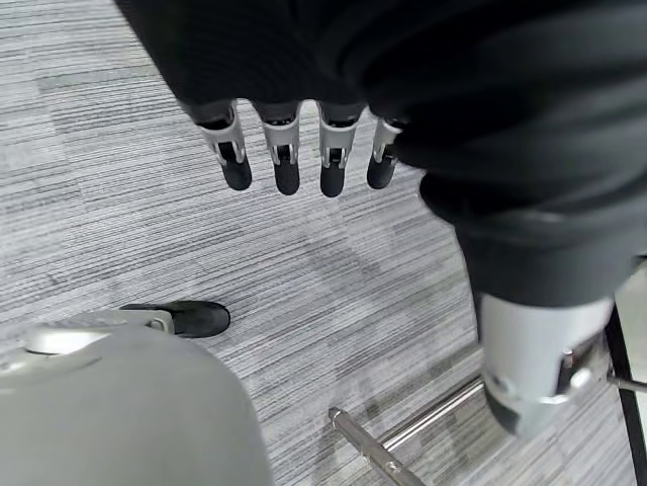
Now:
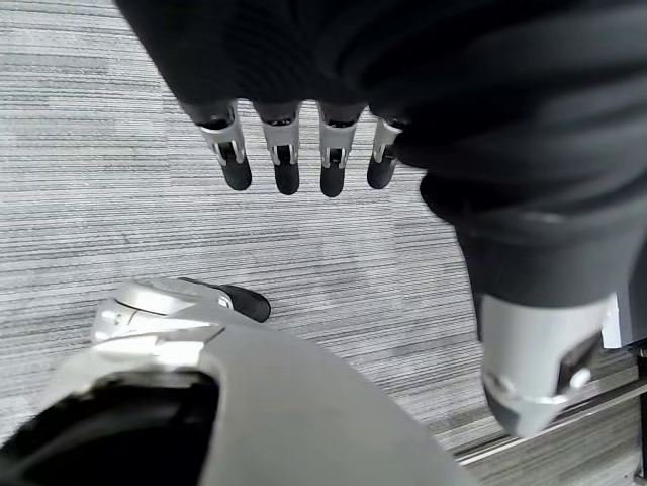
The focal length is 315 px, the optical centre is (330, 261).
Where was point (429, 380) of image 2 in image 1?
[402, 340]
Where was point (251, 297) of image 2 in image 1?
[204, 307]
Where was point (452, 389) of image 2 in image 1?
[426, 342]
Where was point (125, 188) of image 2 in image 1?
[37, 226]
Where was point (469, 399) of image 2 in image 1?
[444, 347]
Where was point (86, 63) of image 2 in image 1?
out of view
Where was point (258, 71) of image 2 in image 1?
on the gripper
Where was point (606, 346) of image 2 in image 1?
hidden
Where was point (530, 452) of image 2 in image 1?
hidden
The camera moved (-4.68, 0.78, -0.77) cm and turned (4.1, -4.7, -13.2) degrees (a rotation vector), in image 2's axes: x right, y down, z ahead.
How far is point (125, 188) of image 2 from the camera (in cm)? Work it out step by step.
In image 1: (37, 226)
Lens distortion: small
Corrected for the turn = (37, 226) rotated by (-4.1, 4.7, 13.2) degrees = (96, 192)
Disparity in x = 96 - 125 = -29 px
Pixels from centre = 96 - 330 = -234 px
Depth = (focal length * move right - pixels from centre * move ahead) / disparity = (315 * (-4.68) - (-234) * (-0.77)) / (-29) = (-1474.2 - 180.18) / (-29) = -1654.38 / (-29) = 57.0 cm
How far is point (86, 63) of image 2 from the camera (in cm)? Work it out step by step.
In image 1: out of view, so can't triangulate
Depth: about 54.7 cm
